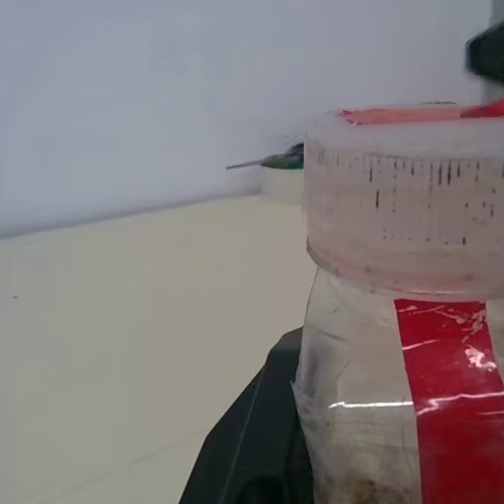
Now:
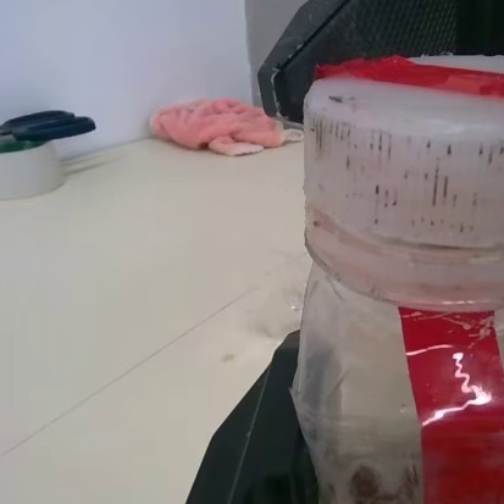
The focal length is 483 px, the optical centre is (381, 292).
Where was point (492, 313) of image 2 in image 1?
moved
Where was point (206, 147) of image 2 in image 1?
hidden
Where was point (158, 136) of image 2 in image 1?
hidden
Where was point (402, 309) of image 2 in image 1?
moved
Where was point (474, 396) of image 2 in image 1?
moved
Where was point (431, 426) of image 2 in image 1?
moved
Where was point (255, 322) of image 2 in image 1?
hidden
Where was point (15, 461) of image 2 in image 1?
hidden
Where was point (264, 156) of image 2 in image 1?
hidden
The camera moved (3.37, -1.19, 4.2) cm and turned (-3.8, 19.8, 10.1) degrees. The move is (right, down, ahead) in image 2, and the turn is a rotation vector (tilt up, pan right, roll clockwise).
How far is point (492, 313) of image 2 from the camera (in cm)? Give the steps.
Same point in image 1: it moved, so can't triangulate
Depth ~ 6.0 cm
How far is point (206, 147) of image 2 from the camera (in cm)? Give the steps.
Same point in image 1: hidden, so can't triangulate
Depth ~ 70.6 cm
